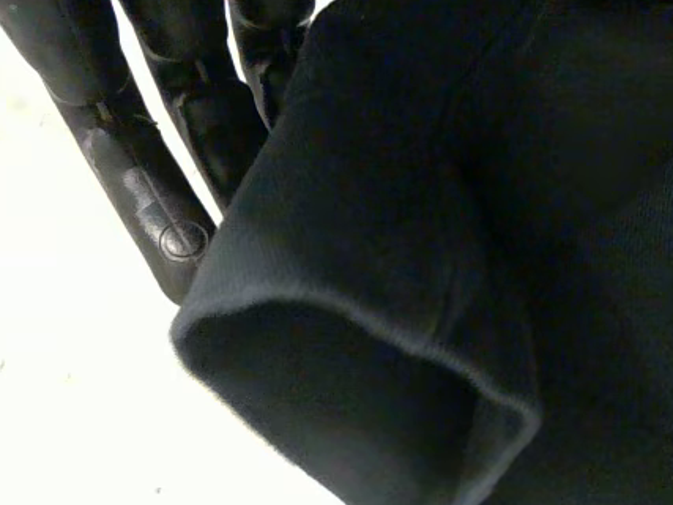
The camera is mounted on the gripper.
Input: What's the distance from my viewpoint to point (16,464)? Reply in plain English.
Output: The camera is separated from point (16,464) by 49.7 cm.
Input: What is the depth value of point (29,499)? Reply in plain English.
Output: From the viewpoint of this photo, point (29,499) is 49.5 cm away.
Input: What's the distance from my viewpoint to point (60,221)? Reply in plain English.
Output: Point (60,221) is at a depth of 54.2 cm.
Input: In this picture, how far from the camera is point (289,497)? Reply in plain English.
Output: Point (289,497) has a depth from the camera of 53.4 cm.
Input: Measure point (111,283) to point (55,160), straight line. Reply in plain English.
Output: In the real scene, point (111,283) and point (55,160) are separated by 11.6 cm, point to point.
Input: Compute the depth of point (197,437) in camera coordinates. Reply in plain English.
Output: The distance from the camera to point (197,437) is 54.5 cm.
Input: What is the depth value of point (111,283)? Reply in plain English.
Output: Point (111,283) sits 54.6 cm from the camera.
